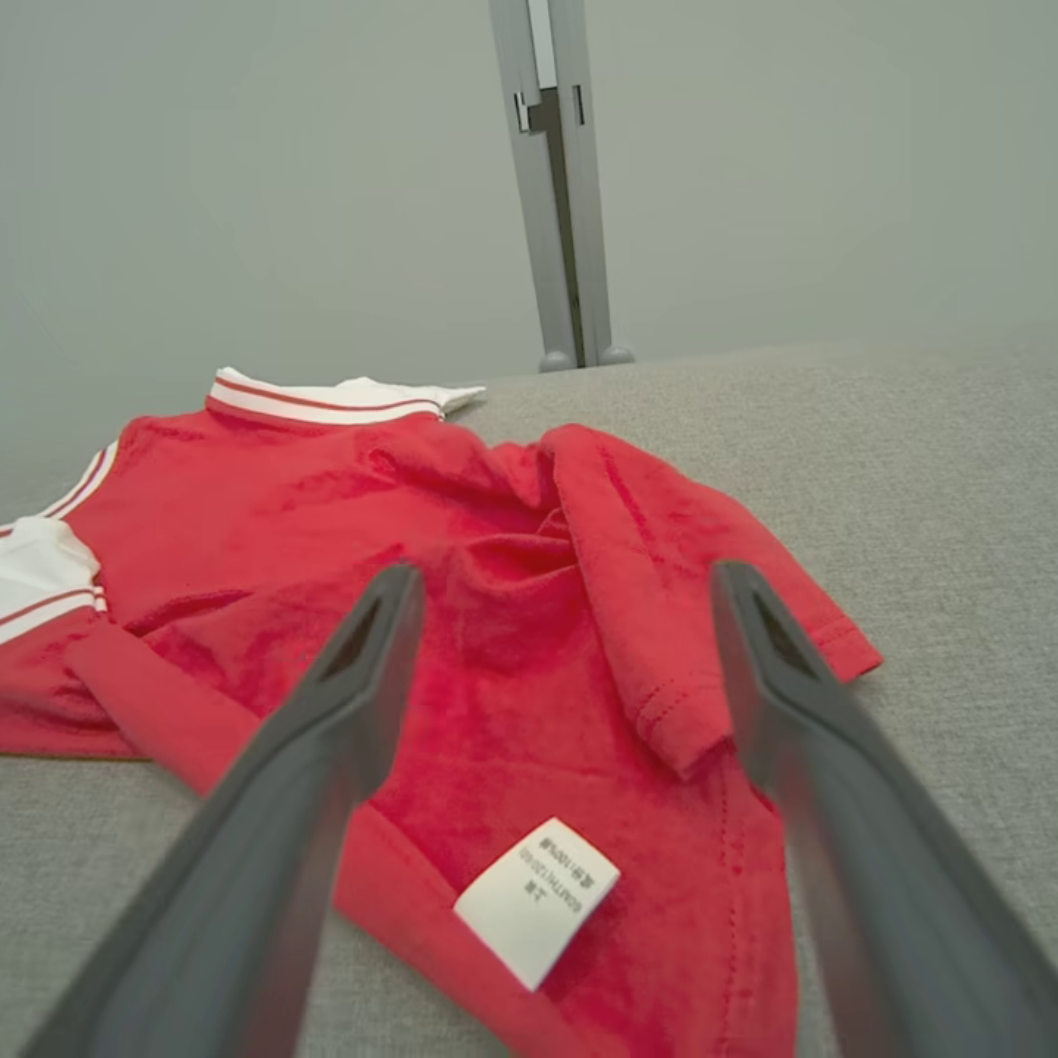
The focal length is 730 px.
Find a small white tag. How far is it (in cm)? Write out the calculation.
Position in the image: (537, 900)
Edges: (491, 949), (593, 847)
Size in the image = sqrt((593 - 491)^2 + (949 - 847)^2) = 144 px
Actual size ≈ 3.1 cm
Distance from the camera = focal length * actual size / size in the image = 730 * 3.1 / 144 = 15.7 cm
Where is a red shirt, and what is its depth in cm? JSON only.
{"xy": [541, 691], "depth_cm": 20.6}
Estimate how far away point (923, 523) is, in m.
0.278
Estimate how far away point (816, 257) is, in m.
0.762
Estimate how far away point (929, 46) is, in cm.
64.7
